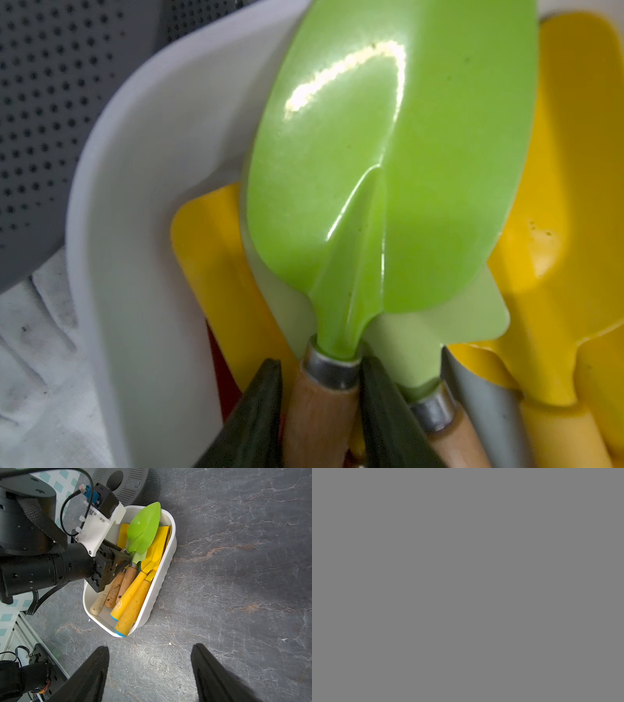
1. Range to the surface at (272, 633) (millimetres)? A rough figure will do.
approx. 212 mm
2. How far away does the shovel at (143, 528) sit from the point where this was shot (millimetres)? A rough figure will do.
approx. 260 mm
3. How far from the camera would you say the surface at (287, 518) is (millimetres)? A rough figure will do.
approx. 227 mm
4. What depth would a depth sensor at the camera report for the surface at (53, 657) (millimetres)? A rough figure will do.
approx. 399 mm
